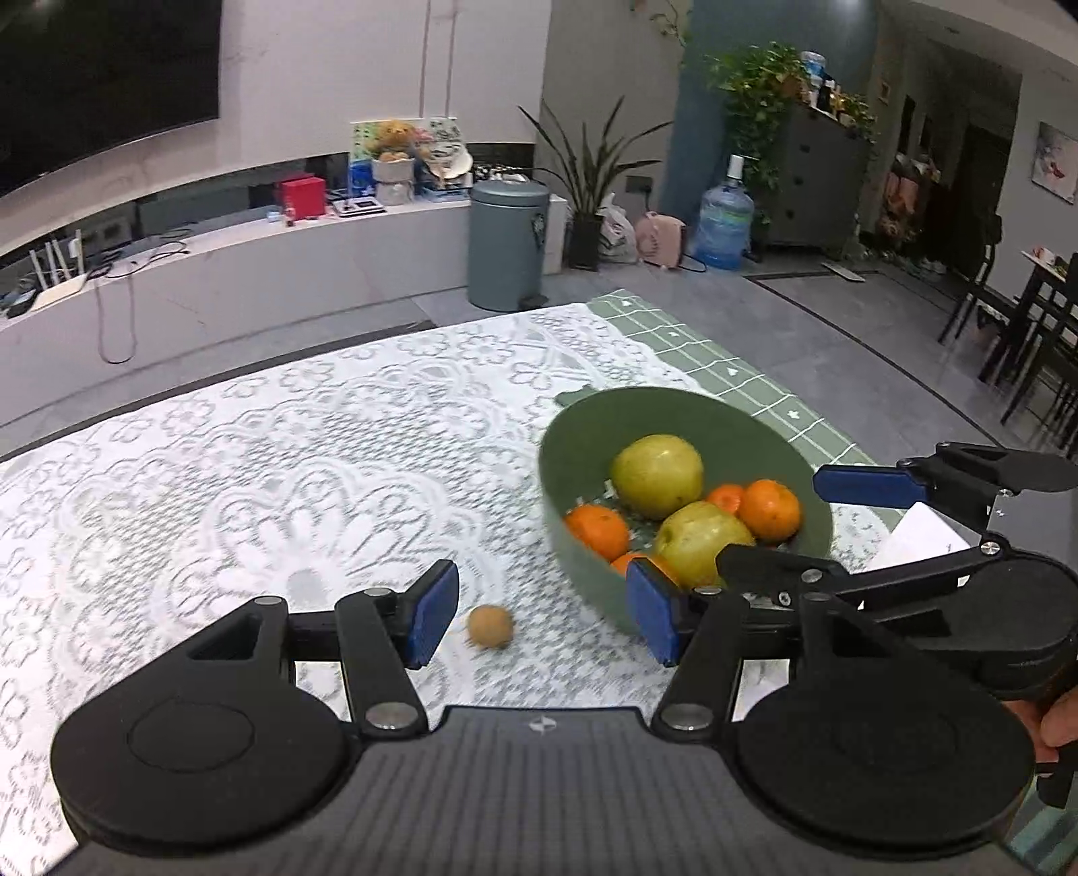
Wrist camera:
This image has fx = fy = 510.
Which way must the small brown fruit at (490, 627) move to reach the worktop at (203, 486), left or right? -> Left
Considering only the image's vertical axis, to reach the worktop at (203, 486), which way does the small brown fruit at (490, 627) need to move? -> Up
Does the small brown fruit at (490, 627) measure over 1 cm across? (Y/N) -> Y
